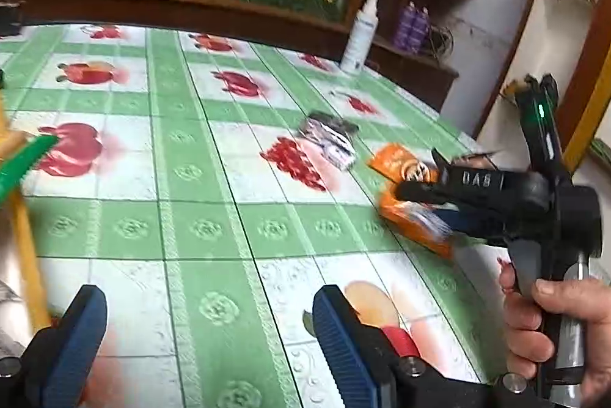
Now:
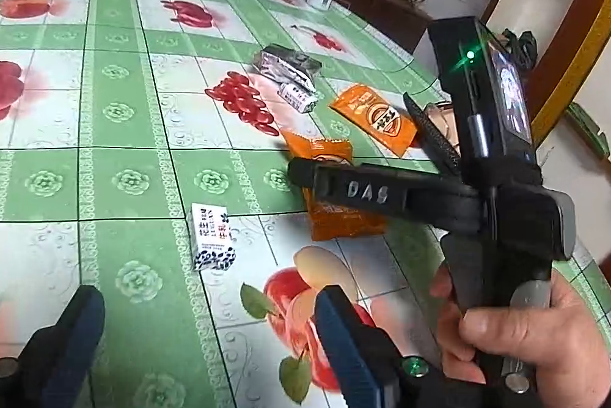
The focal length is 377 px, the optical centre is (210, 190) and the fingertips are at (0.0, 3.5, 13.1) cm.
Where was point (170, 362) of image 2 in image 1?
[247, 371]
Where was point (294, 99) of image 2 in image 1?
[336, 159]
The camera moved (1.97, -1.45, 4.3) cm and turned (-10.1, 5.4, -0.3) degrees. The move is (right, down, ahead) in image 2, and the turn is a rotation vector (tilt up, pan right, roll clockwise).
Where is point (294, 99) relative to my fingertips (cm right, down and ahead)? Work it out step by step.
Match in image 1: (336, 159)
Lens distortion: small
Without the rotation = (336, 159) rotated by (10.1, -5.4, 0.3) degrees = (301, 93)
Disparity in x = 301 - 294 = 7 px, too small to triangulate
Depth by eye ≈ 33.7 cm
Right of the camera ≈ 7.9 cm
Down from the camera ≈ -8.5 cm
Offset = (right, down, depth) - fingertips = (7.9, -8.5, 33.7) - (0.0, 3.5, 13.1) = (7.9, -12.0, 20.6) cm
Between the fingers? no
